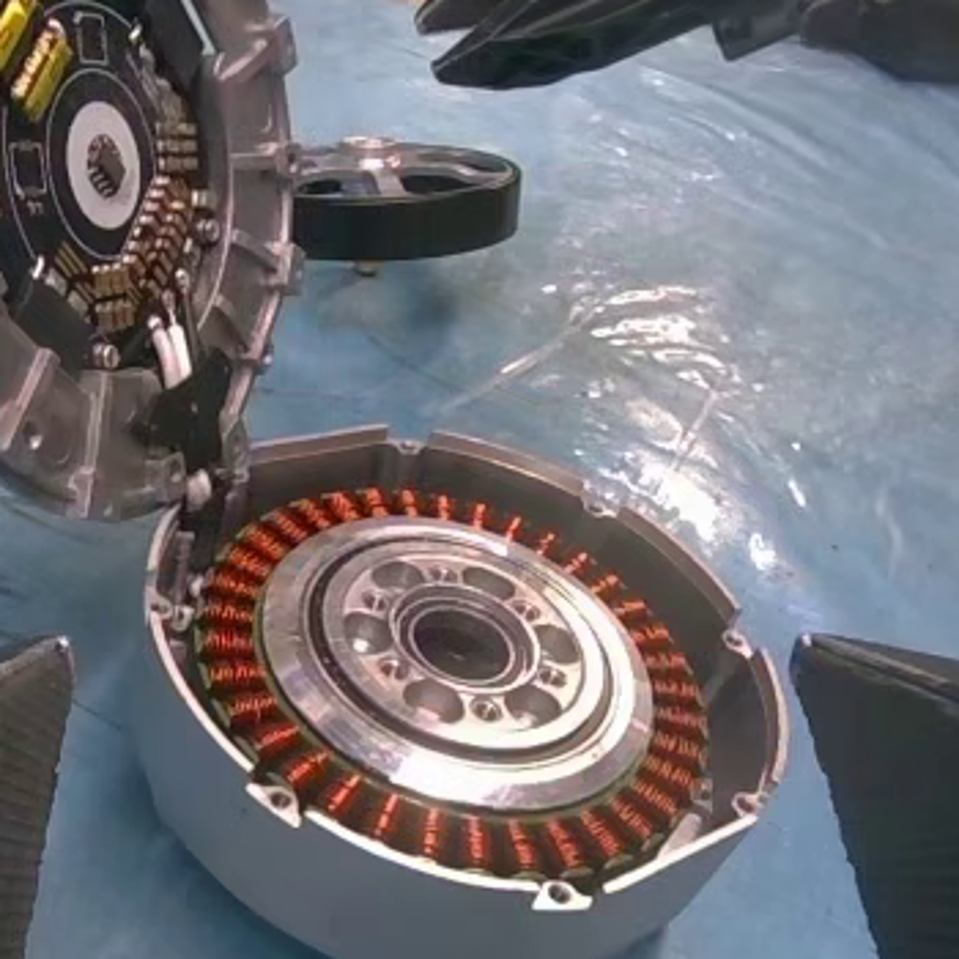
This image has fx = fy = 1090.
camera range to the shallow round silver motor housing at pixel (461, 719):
140 millimeters.
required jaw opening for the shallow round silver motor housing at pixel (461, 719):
83 millimeters.
